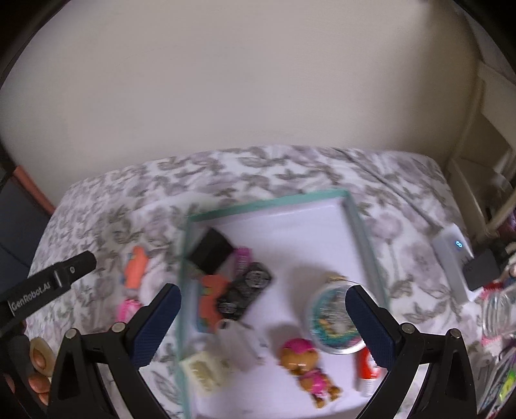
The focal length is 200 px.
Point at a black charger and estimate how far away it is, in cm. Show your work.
Position in the image: (211, 250)
Opposite edges: (197, 268), (224, 236)
Size in the image = √((224 − 197)² + (268 − 236)²) = 42 px
True size ≈ 4.9 cm
Distance = focal length × true size ÷ size in the image = 200 × 4.9 ÷ 42 = 23.3 cm
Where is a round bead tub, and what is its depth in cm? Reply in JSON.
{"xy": [333, 314], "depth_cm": 15.7}
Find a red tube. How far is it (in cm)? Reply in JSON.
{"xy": [366, 370], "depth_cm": 14.0}
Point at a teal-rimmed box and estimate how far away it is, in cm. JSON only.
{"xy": [267, 204], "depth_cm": 26.4}
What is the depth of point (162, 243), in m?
0.290
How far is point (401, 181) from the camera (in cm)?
27.8
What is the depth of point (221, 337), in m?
0.164
